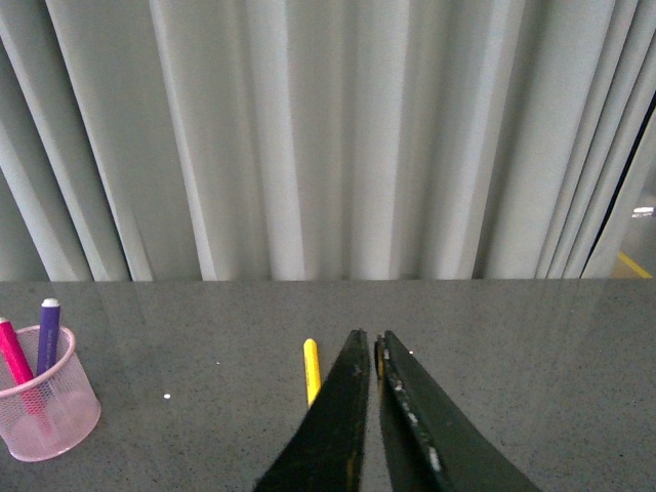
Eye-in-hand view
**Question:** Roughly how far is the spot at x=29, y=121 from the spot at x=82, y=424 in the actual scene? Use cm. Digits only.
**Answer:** 40.0

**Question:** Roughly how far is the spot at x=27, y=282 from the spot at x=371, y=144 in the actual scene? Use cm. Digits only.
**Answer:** 60.6

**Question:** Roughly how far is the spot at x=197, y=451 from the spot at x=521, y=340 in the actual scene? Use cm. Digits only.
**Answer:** 41.0

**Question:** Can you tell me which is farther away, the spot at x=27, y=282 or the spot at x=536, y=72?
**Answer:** spot at x=27, y=282

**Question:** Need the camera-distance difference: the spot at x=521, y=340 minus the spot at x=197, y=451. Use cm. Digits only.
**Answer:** 13.6

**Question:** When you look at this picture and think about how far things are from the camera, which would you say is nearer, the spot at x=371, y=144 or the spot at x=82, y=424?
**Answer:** spot at x=82, y=424

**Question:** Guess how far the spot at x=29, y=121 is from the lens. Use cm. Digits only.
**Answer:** 53.6

